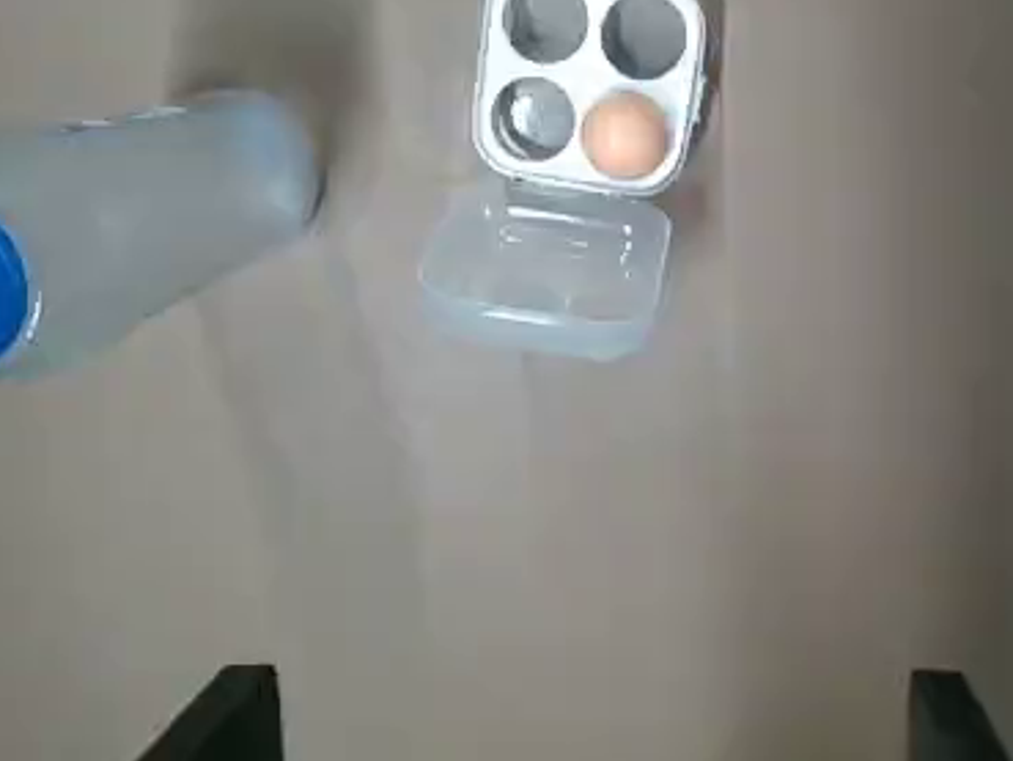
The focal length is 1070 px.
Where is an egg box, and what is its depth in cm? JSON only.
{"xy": [547, 256], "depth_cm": 48.2}
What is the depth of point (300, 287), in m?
0.574
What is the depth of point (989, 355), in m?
0.564
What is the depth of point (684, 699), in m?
0.631
